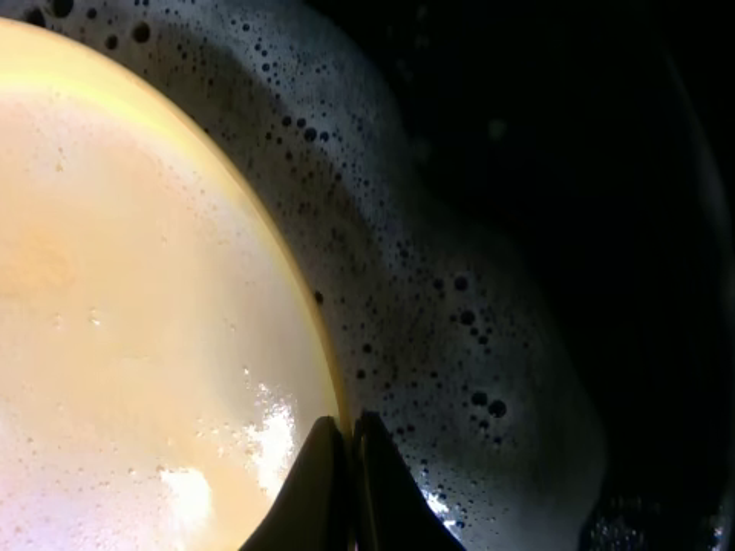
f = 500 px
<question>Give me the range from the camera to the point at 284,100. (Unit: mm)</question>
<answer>107 millimeters.</answer>
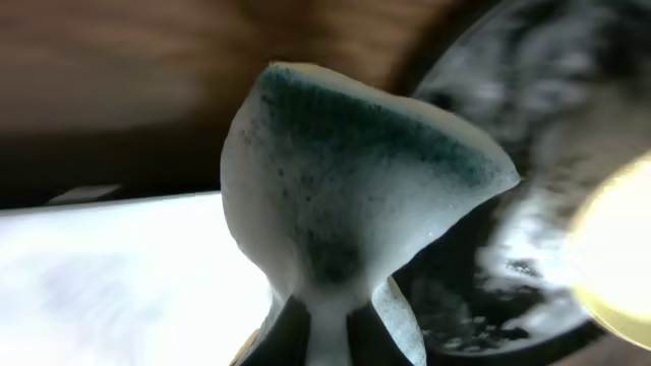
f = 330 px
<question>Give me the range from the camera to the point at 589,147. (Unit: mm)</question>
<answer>250 millimeters.</answer>
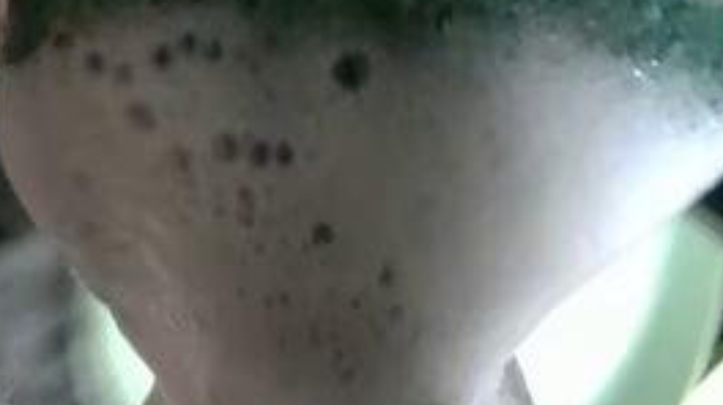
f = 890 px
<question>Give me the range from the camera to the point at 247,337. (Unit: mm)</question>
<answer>88 millimeters.</answer>
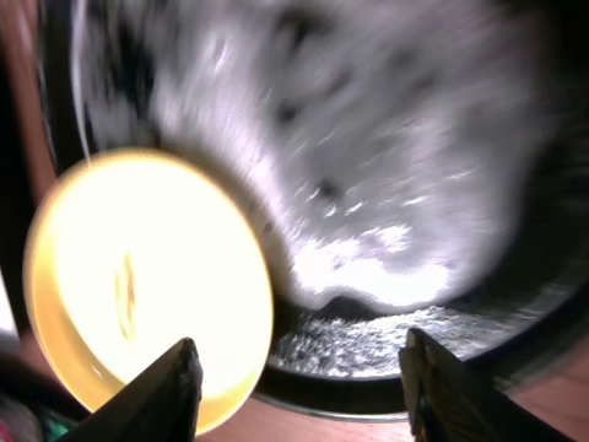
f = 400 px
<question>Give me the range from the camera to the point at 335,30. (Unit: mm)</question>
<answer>199 millimeters.</answer>
